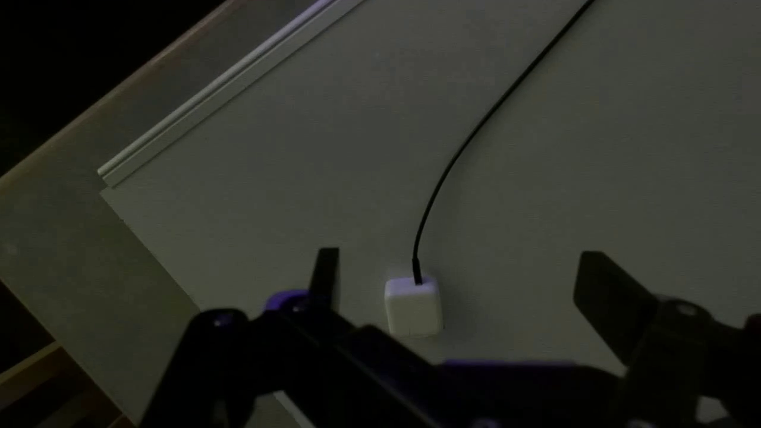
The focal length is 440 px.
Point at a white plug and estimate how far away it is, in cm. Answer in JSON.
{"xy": [413, 304], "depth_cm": 35.4}
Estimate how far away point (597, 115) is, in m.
0.324
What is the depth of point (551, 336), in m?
0.384
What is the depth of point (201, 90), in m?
0.336
